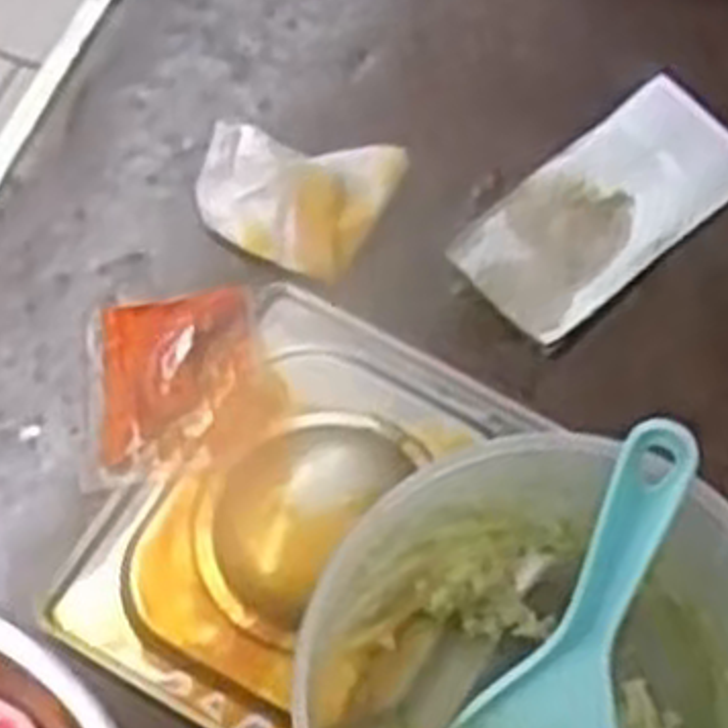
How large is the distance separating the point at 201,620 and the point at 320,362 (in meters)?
0.124

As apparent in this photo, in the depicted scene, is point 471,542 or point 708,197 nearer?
point 471,542

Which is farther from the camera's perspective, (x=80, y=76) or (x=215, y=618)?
(x=80, y=76)

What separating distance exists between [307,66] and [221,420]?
0.194 meters

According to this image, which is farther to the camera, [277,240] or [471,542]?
[277,240]

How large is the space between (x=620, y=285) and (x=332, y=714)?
0.224 metres

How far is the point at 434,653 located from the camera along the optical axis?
2.060 ft

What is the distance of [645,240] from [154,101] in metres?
0.237

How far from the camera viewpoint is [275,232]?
2.321 ft

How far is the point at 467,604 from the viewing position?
62.6cm

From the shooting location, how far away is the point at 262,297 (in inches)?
27.68

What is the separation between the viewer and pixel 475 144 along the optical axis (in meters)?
0.726

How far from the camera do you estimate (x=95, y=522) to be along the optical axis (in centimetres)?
66.3

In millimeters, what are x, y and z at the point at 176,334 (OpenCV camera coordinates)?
(-80, -13, 696)

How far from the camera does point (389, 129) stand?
73.7cm

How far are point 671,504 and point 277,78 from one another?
0.331 metres

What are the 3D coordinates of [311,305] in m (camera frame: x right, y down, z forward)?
(-0.023, -0.026, 0.704)

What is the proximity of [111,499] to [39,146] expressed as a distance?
6.80 inches

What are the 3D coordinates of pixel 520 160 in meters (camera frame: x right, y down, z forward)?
(0.071, -0.093, 0.725)

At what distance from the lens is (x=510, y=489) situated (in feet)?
1.826

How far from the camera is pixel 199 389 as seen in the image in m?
0.688
